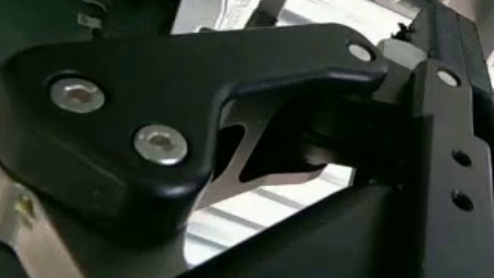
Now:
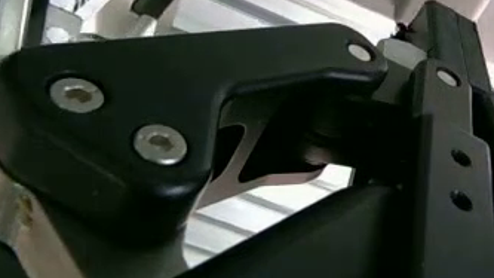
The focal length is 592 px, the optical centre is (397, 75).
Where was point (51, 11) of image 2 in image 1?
hidden
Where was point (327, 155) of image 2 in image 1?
on the gripper
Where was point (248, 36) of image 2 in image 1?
on the gripper
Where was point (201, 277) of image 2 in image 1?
on the gripper
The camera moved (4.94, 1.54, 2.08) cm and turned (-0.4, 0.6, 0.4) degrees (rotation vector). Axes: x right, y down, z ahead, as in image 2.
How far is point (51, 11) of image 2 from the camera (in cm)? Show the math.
Match in image 1: hidden, so can't triangulate
Depth: about 21.1 cm
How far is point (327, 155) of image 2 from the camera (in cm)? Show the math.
Match in image 1: it moves with the camera, so can't triangulate
Depth: about 11.1 cm
